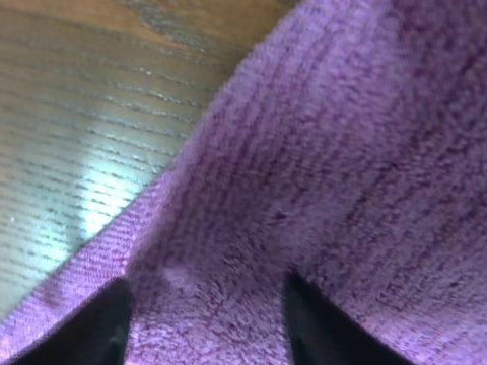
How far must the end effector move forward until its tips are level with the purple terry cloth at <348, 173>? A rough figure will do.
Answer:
1 cm
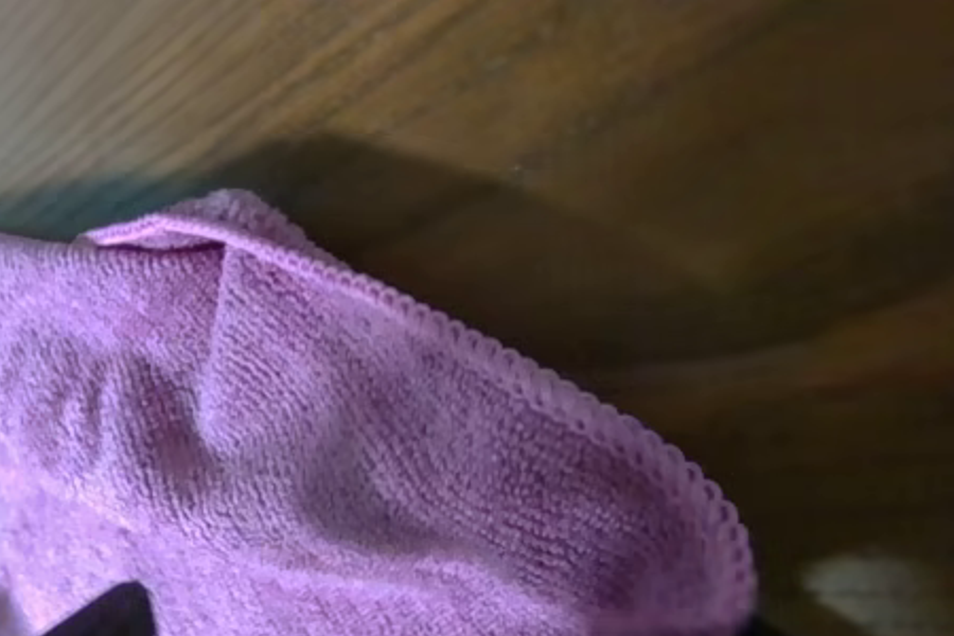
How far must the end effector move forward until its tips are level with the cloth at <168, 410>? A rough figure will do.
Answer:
5 cm
